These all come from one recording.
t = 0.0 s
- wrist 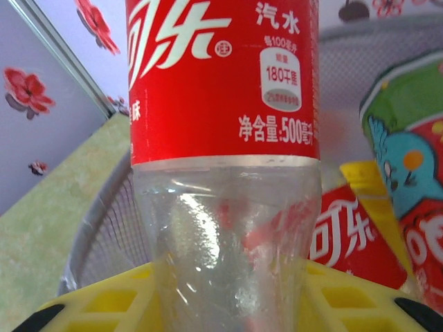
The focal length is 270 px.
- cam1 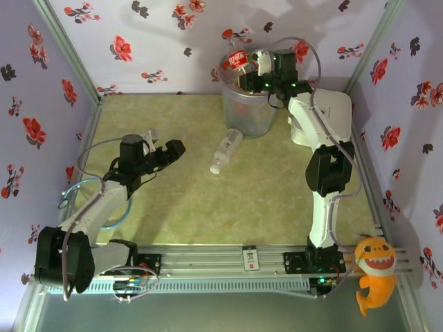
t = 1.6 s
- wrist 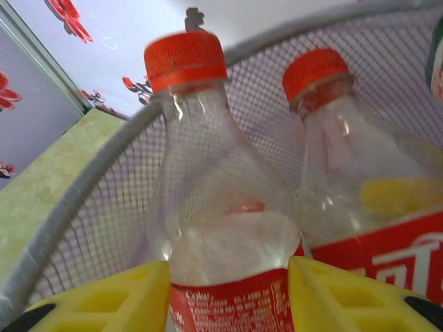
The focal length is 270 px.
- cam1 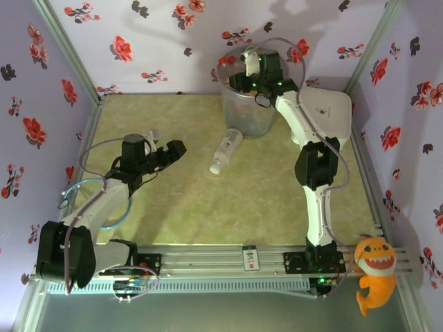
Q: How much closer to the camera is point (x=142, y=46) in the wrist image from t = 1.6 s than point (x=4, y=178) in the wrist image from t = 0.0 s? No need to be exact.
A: 26cm
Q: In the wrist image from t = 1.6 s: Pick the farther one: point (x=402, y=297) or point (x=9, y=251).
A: point (x=9, y=251)
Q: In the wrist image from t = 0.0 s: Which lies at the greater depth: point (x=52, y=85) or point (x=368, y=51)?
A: point (x=52, y=85)
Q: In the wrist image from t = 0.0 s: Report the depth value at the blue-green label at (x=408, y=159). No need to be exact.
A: 12cm
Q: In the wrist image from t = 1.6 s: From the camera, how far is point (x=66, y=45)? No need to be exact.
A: 51cm
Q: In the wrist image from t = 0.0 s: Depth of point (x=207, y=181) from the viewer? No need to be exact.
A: 7cm
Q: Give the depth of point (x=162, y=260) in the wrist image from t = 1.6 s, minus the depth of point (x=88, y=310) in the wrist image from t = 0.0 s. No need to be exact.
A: 3cm
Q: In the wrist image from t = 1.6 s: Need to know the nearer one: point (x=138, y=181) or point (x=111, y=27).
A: point (x=138, y=181)
